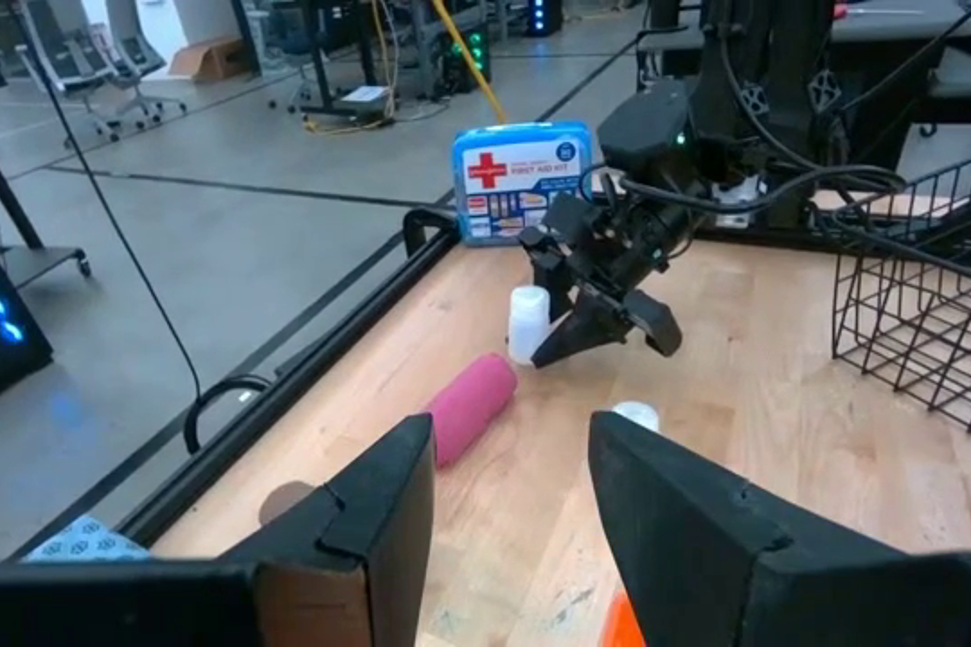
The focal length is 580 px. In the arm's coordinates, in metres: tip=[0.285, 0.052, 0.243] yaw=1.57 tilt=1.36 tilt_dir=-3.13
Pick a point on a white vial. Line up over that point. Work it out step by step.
White vial: at (529, 326)
Spot straight below the gripper: below the image
Gap right in the image ≈ 0.036 m
Gap up in the image ≈ 0.332 m
Image right, in the arm's axes = (cos(yaw), sin(yaw)) = (cos(1.57), sin(1.57)) = (0.001, 1.000)
Image up, in the arm's axes = (-sin(yaw), cos(yaw)) = (-1.000, 0.001)
Move = gap right × image right + gap up × image up = 0.036 × (0.001, 1.000) + 0.332 × (-1.000, 0.001) = (-0.332, 0.036) m
New position = tip + move = (0.285, 0.052) + (-0.332, 0.036) = (-0.047, 0.088) m
Distance to move = √((-0.332)² + 0.036²) = 0.334 m
Lined up before moving (within 0.02 m)? 0.334 ≥ 0.02, so no
